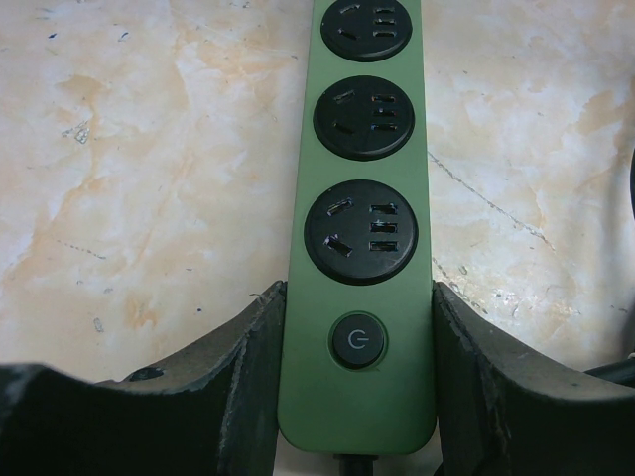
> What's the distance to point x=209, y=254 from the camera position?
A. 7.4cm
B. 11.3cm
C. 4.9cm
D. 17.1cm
D. 17.1cm
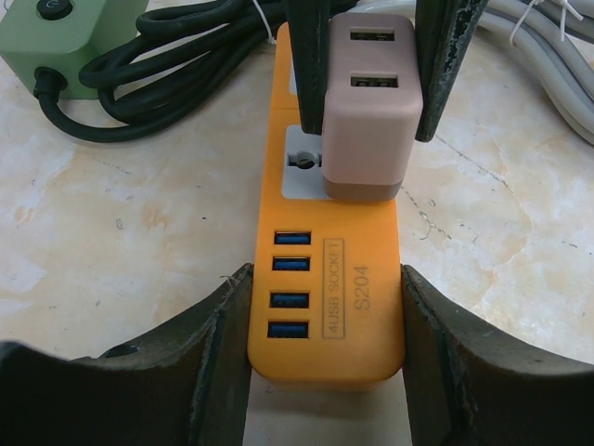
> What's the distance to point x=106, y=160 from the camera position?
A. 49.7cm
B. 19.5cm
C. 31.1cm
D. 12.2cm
B. 19.5cm
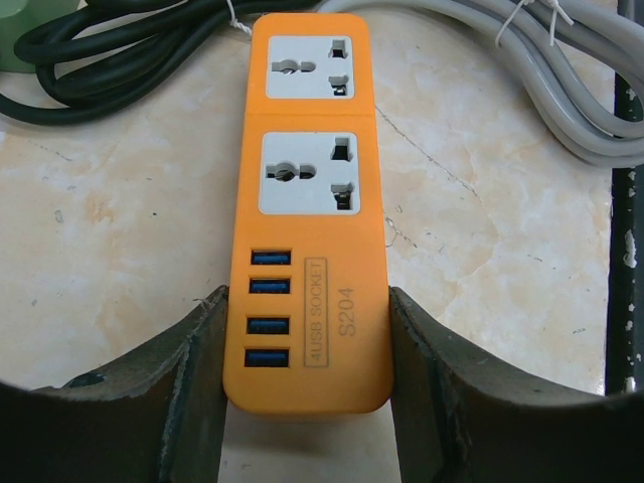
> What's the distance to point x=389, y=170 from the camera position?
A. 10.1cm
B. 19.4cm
B. 19.4cm
